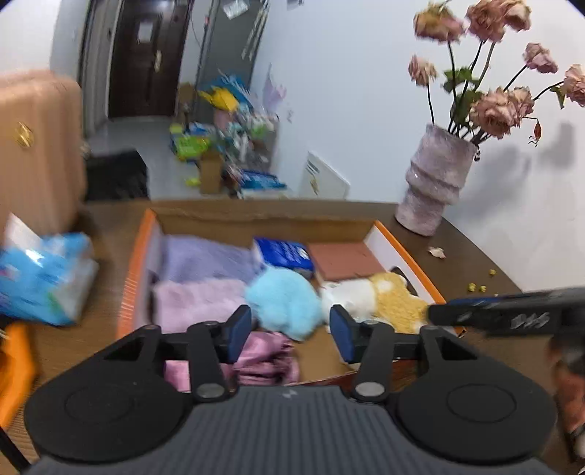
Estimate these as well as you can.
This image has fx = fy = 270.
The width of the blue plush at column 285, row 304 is 8.2 cm.
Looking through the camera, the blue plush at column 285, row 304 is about 27.7 cm away.
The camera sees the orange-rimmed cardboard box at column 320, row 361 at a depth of 26.4 cm.
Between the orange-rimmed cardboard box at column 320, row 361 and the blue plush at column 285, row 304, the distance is 7.2 cm.
